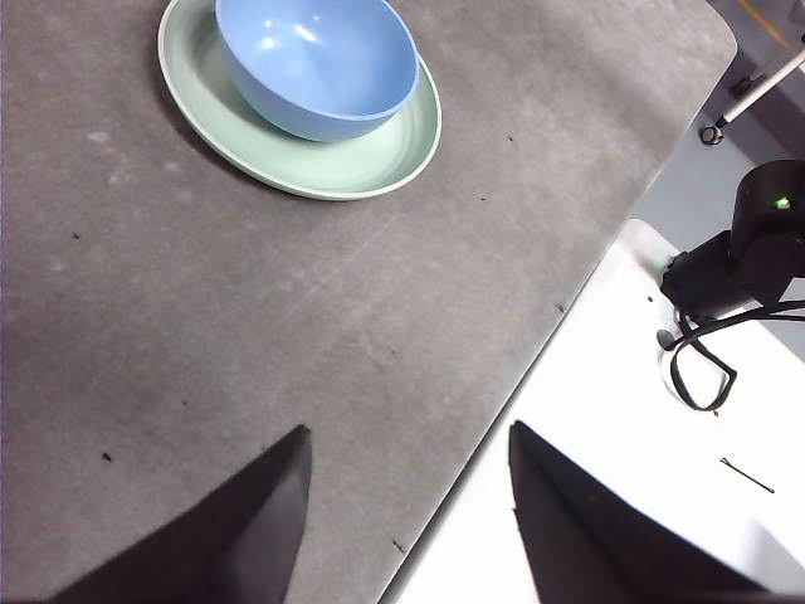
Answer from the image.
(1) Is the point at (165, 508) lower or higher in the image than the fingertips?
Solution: lower
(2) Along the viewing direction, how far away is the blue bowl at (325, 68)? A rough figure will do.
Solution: 437 millimeters
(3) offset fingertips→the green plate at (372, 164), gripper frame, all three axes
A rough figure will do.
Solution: left: 30 millimeters, up: 19 millimeters, forward: 329 millimeters
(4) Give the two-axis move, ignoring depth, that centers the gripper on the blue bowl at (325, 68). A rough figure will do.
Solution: left: 67 millimeters, up: 85 millimeters
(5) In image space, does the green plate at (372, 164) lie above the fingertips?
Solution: yes
